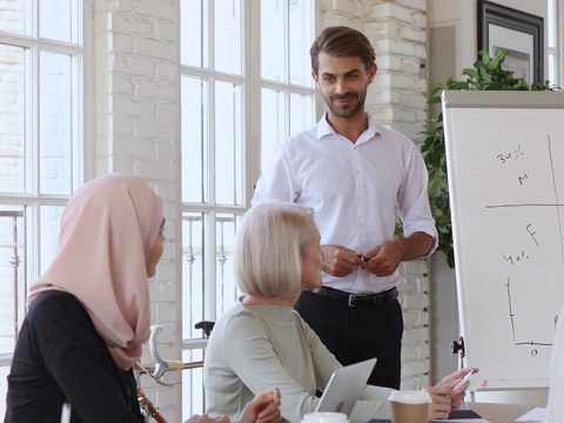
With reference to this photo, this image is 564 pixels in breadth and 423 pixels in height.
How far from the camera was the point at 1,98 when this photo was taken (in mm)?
3596

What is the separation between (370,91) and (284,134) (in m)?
0.57

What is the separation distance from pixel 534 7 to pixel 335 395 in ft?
14.7

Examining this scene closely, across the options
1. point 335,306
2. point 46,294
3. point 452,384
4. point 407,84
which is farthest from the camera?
point 407,84

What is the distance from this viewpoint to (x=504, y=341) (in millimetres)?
3477

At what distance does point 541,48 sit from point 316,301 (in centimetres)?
331

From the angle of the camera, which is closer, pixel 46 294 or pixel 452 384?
pixel 46 294

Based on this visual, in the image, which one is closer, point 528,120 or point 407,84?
point 528,120

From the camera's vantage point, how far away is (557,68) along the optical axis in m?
6.81

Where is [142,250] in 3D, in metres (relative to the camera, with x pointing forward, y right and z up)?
(2.17, -0.29, -0.08)

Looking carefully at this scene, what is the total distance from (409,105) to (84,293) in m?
3.35

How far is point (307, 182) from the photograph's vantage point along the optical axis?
3.54 metres

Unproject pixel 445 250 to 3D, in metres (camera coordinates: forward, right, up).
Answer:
(5.08, 0.79, -0.19)

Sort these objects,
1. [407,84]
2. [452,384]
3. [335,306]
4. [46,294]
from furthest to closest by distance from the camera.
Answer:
[407,84] > [335,306] > [452,384] > [46,294]

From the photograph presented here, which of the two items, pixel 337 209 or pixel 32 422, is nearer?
pixel 32 422

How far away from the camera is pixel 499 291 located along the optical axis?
353 centimetres

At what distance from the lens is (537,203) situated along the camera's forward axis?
3.60 m

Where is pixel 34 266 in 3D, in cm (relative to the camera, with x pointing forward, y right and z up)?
(370, -88, -19)

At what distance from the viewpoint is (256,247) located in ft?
8.26

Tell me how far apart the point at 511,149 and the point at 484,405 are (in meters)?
1.22

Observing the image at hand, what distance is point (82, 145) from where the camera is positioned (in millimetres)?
3825

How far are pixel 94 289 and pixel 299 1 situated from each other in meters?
3.08

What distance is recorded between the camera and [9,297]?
363 centimetres
